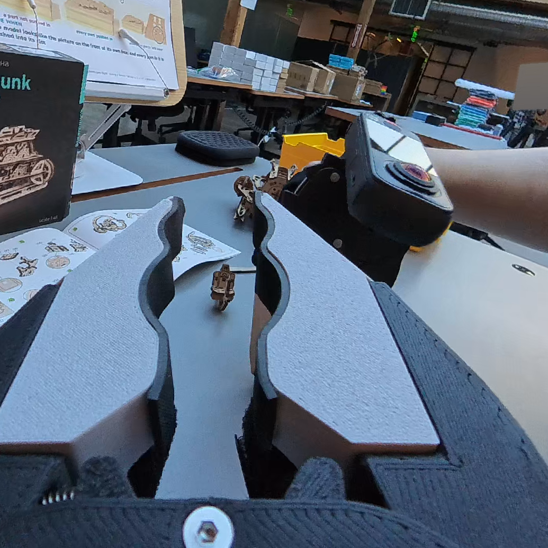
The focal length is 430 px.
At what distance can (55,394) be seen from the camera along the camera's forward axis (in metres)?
0.069

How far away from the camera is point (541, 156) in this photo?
0.346 meters

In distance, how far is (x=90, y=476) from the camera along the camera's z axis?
59mm

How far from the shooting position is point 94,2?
0.445 metres

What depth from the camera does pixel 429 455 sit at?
68 millimetres

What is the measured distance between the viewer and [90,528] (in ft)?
0.168

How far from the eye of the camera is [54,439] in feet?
0.207

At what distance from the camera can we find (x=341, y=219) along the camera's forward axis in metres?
0.279
